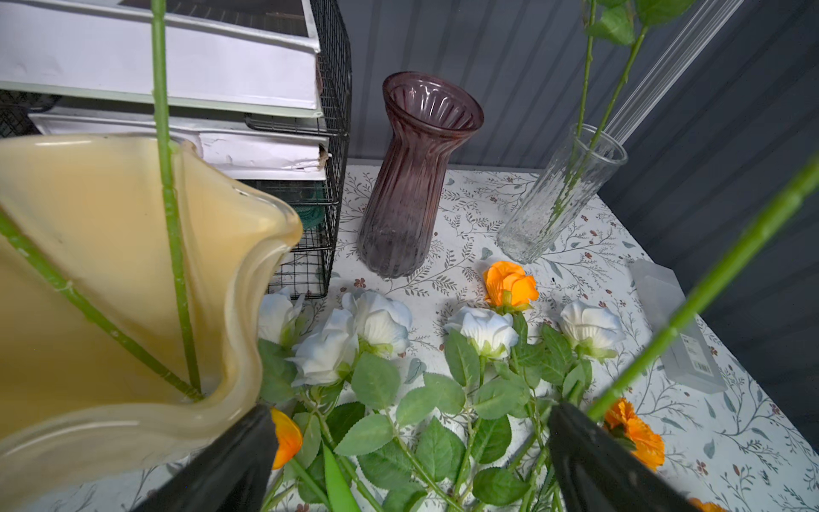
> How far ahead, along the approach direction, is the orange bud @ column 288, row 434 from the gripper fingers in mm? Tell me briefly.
Around 88 mm to go.
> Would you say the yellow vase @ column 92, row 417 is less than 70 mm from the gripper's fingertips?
No
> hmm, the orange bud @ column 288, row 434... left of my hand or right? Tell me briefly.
From what I can see, left.
